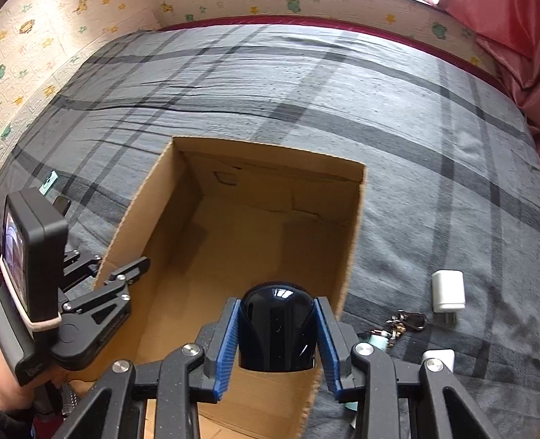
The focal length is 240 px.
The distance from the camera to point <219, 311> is 267 millimetres.
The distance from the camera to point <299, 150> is 218 millimetres.
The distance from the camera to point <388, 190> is 323 millimetres.
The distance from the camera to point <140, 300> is 253 millimetres.
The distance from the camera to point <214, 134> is 422 millimetres.
